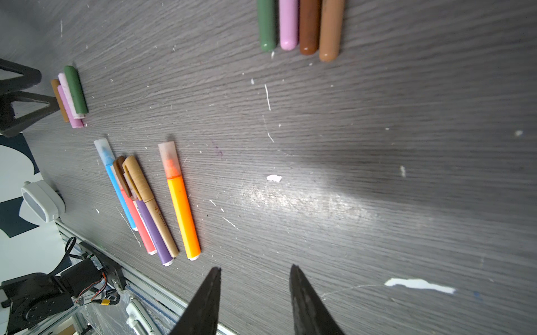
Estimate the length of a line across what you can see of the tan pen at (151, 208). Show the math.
Physical size ≈ 13.5 cm
Opposite edges: (126, 158), (175, 256)
Size in the image = √((175 − 126)² + (256 − 158)²) = 110 px
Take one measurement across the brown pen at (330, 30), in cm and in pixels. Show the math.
Physical size ≈ 1.0 cm
Opposite edges: (320, 29), (341, 31)
Size in the image = √((341 − 320)² + (31 − 29)²) = 21 px
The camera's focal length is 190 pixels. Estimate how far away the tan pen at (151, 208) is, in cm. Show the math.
Distance = focal length × physical size / size in the image = 190 × 13.5 / 110 = 23.3 cm
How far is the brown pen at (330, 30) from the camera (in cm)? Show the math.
Distance = focal length × physical size / size in the image = 190 × 1.0 / 21 = 9.0 cm
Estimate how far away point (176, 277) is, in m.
0.287
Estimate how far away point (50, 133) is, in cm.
38.6
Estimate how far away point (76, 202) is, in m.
0.439
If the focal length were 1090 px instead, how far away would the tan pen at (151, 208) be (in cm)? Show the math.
Distance = focal length × physical size / size in the image = 1090 × 13.5 / 110 = 133.8 cm
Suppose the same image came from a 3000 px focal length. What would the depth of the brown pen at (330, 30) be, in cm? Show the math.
Distance = focal length × physical size / size in the image = 3000 × 1.0 / 21 = 142.9 cm
